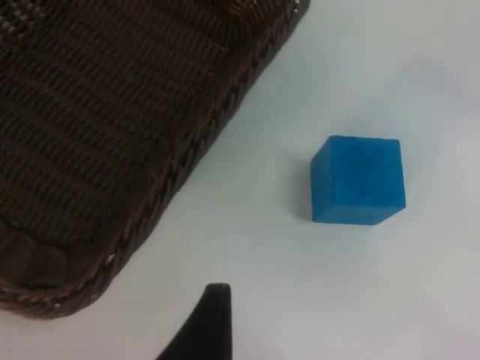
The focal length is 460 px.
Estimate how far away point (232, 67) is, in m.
0.326
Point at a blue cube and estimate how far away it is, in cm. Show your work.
Location: (358, 180)
Opposite edges: (310, 180), (403, 180)
Apparent span = 403 - 310 = 93 px
Real span: about 6.6 cm
Distance from the camera = focal length * real span / apparent span = 460 * 6.6 / 93 = 32.6 cm
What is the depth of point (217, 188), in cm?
33.5
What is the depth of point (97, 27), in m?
0.351
